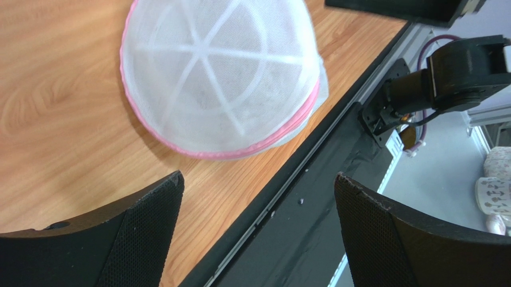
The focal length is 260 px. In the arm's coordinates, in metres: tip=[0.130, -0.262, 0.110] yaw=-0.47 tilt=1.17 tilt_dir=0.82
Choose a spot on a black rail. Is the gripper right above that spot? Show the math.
Black rail: pixel (312, 197)
Spot straight below the gripper: (194, 186)
Gap right in the image ≈ 0.148 m
Gap up in the image ≈ -0.008 m
Image right, in the arm's axes = (cos(yaw), sin(yaw)) = (cos(-0.47), sin(-0.47)) = (0.892, -0.453)
Image up, in the arm's axes = (-sin(yaw), cos(yaw)) = (0.453, 0.892)
Move = gap right × image right + gap up × image up = 0.148 × (0.892, -0.453) + (-0.008) × (0.453, 0.892) = (0.128, -0.074) m
Goal = tip + move = (0.130, -0.262) + (0.128, -0.074) = (0.258, -0.336) m
Distance to move = √(0.128² + (-0.074)²) = 0.148 m
Lined up (within 0.02 m)? 0.148 ≥ 0.02, so no
